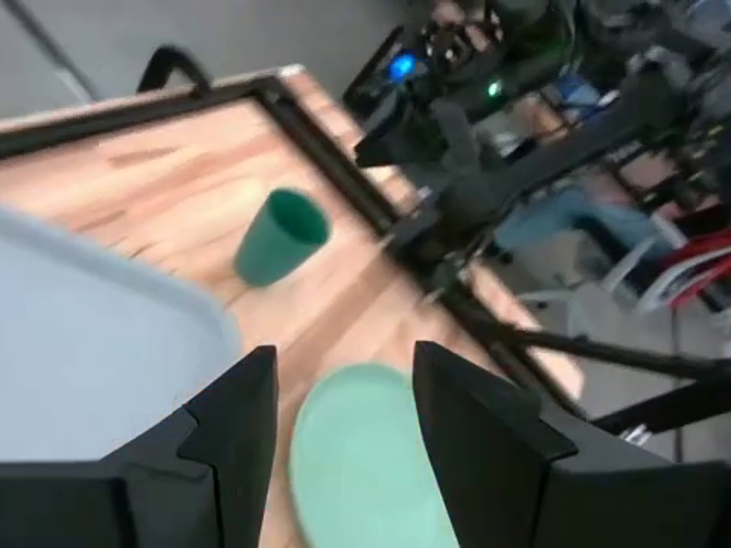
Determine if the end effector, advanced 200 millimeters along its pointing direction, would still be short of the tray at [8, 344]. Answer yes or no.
Yes
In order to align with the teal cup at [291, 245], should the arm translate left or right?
Left
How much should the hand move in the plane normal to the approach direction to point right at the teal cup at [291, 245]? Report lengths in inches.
Left 0.7 inches; down 3.2 inches
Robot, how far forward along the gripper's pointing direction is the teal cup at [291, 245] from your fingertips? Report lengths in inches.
15.0 inches
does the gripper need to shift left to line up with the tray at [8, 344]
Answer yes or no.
Yes
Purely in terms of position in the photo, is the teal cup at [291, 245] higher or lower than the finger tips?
Higher
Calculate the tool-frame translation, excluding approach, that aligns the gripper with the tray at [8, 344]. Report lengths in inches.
Left 9.6 inches; down 5.0 inches
